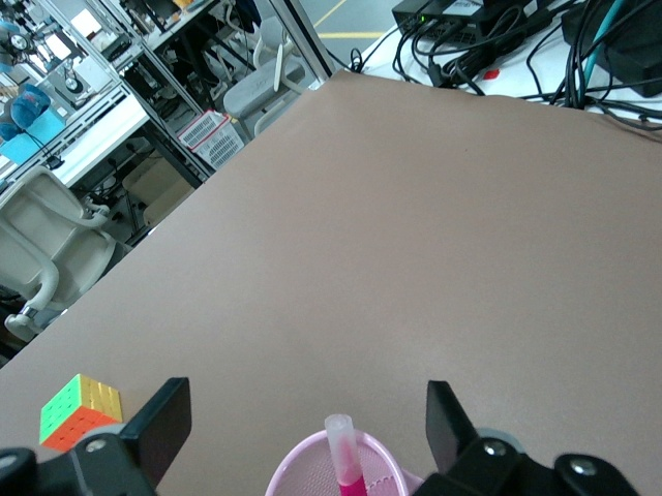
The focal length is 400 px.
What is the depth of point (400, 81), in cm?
65.4
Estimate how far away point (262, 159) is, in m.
0.734
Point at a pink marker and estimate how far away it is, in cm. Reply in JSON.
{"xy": [341, 434], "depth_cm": 21.6}
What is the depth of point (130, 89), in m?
2.112
